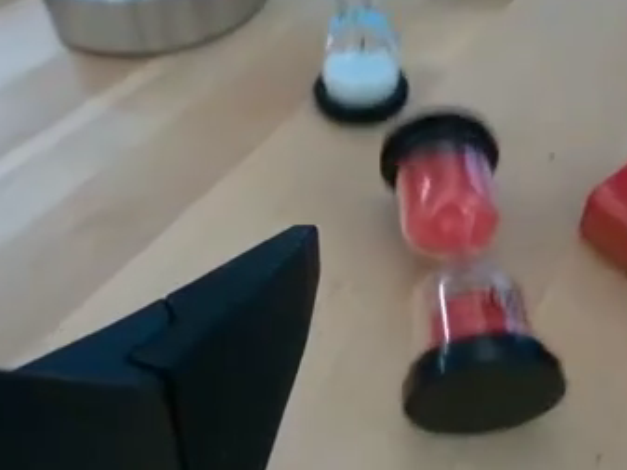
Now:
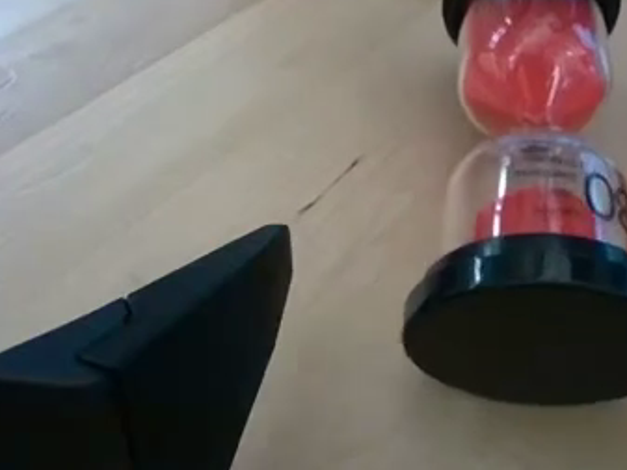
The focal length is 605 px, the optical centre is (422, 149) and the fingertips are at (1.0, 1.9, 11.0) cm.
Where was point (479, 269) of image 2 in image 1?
[443, 362]
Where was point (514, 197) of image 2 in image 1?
[453, 312]
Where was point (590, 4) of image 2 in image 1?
[481, 161]
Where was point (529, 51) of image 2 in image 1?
[445, 203]
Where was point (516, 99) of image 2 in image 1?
[442, 235]
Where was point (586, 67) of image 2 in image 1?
[482, 208]
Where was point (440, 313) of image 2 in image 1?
[425, 391]
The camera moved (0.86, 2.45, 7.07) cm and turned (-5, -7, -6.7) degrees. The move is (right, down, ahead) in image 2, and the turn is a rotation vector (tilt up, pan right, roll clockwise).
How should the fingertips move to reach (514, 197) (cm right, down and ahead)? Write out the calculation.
Same point in image 1: (453, 312)
Lens distortion: small
Without the rotation = (453, 312) rotated by (5, 7, 6.7) degrees = (510, 265)
Disparity in y = 265 - 197 = 68 px
Pixels from centre = 265 - 149 = 116 px
Depth = (focal length * move down - pixels from centre * move ahead) / disparity = (605 * 2.45 - 116 * 7.07) / 68 = (1482.25 - 820.12) / 68 = 662.13 / 68 = 9.7 cm
Right of the camera = (x - centre x) * depth / focal length = (514 - 422) * 9.7 / 605 = 1.5 cm
Down from the camera = (y - centre y) * depth / focal length = (197 - 149) * 9.7 / 605 = 0.8 cm
From the fingertips = (right, down, depth) - fingertips = (1.5, 0.8, 9.7) - (1.0, 1.9, 11.0) = (0.5, -1.1, -1.3) cm
Would closing now pinch that exact spot? maybe
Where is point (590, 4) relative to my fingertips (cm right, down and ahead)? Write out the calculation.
Same point in image 1: (481, 161)
Lens distortion: small
Without the rotation = (481, 161) rotated by (5, 7, 6.7) degrees = (558, 119)
Disparity in y = 119 - 4 = 115 px
Pixels from centre = 119 - 149 = -30 px
Depth = (focal length * move down - pixels from centre * move ahead) / disparity = (605 * 2.45 - (-30) * 7.07) / 115 = (1482.25 - (-212.1)) / 115 = 1694.35 / 115 = 14.7 cm
Right of the camera = (x - centre x) * depth / focal length = (590 - 422) * 14.7 / 605 = 4.1 cm
Down from the camera = (y - centre y) * depth / focal length = (4 - 149) * 14.7 / 605 = -3.5 cm
From the fingertips = (right, down, depth) - fingertips = (4.1, -3.5, 14.7) - (1.0, 1.9, 11.0) = (3.1, -5.4, 3.7) cm
Would closing now pinch that exact spot? no
